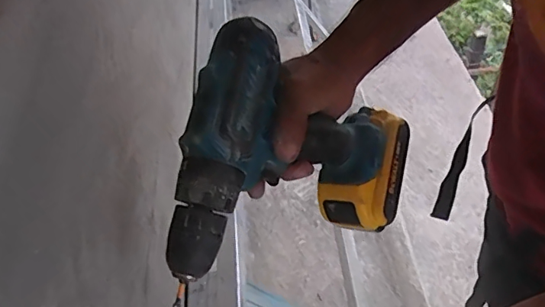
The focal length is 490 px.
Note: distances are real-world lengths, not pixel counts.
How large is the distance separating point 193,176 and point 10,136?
124 mm

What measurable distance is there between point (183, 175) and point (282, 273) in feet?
3.267

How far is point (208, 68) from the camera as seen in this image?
363 mm

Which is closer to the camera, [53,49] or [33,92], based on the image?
[33,92]

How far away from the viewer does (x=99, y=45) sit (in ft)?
1.312

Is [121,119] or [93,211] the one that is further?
[121,119]

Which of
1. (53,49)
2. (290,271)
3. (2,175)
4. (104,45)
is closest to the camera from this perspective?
(2,175)

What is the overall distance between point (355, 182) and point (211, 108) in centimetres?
16.0

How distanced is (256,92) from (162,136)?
234 mm

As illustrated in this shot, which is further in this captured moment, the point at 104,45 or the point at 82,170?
the point at 104,45

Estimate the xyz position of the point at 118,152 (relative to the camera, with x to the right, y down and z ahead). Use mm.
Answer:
(-129, -1, 414)

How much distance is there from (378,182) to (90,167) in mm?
245

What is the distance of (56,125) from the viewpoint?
301mm

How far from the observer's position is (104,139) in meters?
0.382

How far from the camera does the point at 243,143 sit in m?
0.349

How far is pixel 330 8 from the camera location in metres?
2.067

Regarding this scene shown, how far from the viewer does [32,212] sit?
25.7cm

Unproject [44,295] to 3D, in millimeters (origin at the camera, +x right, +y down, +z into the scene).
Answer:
(-120, 75, 259)

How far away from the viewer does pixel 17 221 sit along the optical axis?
0.242 m

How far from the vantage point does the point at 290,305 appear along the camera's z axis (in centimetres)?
124.3

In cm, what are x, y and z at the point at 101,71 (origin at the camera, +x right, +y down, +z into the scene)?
(-13.7, -6.5, 39.2)

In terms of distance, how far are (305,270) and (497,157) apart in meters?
0.945

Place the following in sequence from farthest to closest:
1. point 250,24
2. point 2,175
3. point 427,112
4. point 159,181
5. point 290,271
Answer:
1. point 427,112
2. point 290,271
3. point 159,181
4. point 250,24
5. point 2,175
